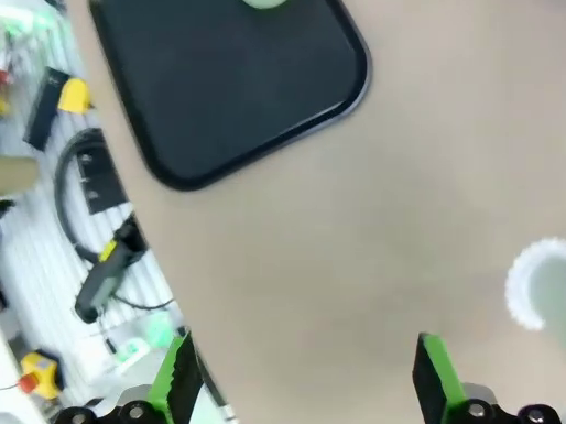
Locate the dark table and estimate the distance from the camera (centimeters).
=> This image doesn't seem to have a dark table in it.
How far from the tray at (232,83) is the surface at (173,46)?
=> around 8.8 cm
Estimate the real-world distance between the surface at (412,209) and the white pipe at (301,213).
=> I can't answer that: there isn't a white pipe in the photo.
